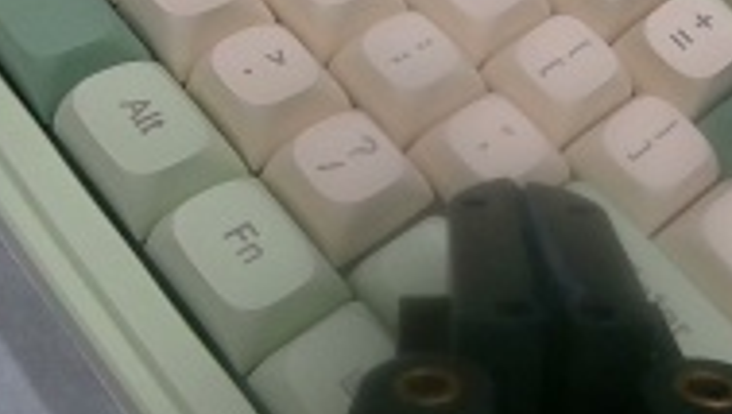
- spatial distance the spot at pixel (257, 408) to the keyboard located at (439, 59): 5.6 centimetres.
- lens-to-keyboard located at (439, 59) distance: 12.4 centimetres.
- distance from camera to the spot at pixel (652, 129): 12.1 centimetres.
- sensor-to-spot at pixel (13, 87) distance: 12.8 centimetres.
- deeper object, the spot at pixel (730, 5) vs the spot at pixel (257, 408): The spot at pixel (730, 5).
